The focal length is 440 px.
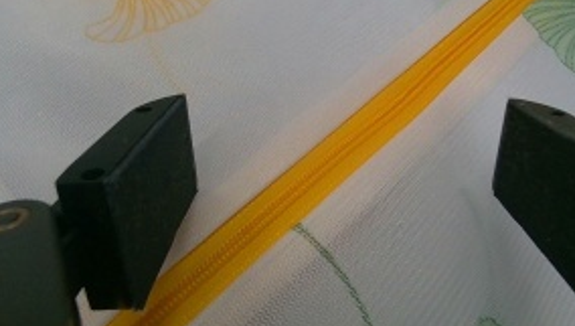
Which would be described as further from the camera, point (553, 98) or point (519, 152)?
point (553, 98)

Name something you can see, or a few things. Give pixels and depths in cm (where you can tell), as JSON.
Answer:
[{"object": "zipper", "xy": [414, 96], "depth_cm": 14.6}, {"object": "mesh", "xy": [343, 15]}]

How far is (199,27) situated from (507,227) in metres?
0.119

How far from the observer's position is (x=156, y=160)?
8.8 centimetres

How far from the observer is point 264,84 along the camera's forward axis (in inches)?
5.78

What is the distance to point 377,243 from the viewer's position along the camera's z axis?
0.415 ft

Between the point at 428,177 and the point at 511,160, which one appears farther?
the point at 428,177

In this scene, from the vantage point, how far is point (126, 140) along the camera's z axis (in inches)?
3.25

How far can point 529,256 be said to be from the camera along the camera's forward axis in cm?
12.3

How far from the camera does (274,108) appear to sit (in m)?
0.143

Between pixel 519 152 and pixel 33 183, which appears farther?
pixel 33 183

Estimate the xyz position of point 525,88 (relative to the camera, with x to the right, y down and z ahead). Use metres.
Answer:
(0.085, -0.027, 0.150)

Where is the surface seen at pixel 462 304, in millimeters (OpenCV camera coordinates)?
(49, 39, 121)

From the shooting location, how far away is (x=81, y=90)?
0.468ft

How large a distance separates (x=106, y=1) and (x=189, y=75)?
4.4 centimetres

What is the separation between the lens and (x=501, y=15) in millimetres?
162

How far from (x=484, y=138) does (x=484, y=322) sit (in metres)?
0.058

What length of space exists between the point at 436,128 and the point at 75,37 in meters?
0.125
